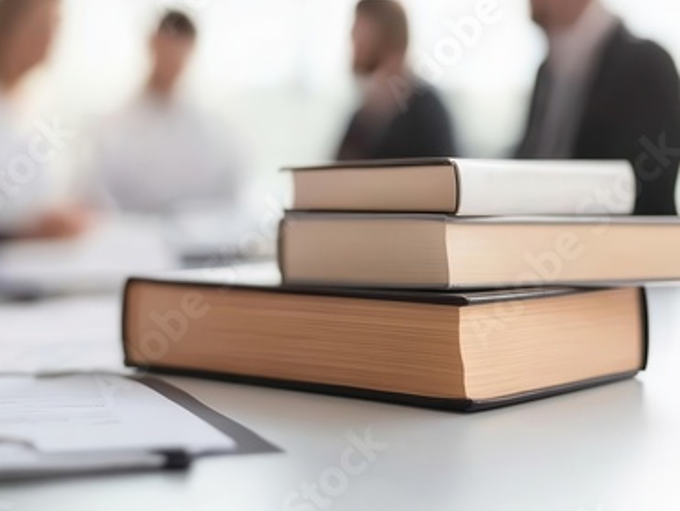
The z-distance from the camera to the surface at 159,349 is 868 mm.
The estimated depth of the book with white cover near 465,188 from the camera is 765 mm.
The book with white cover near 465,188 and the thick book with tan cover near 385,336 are 83 mm apart.
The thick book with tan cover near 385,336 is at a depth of 780 mm.
